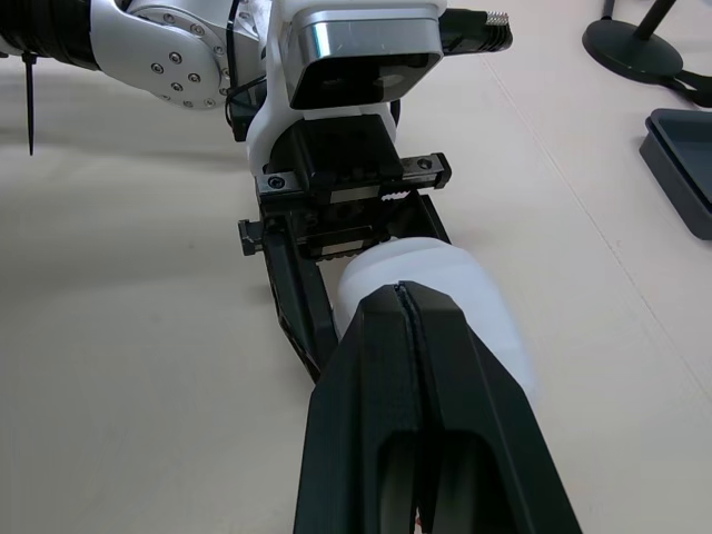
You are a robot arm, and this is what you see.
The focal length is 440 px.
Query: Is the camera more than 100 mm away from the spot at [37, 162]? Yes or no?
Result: Yes
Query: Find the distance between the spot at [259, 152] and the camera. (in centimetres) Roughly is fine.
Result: 17 cm
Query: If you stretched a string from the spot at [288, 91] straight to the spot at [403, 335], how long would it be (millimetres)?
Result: 91 mm
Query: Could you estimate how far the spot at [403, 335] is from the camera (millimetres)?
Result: 71 mm
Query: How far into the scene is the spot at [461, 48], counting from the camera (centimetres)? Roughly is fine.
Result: 15 cm
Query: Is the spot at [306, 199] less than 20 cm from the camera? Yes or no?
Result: Yes
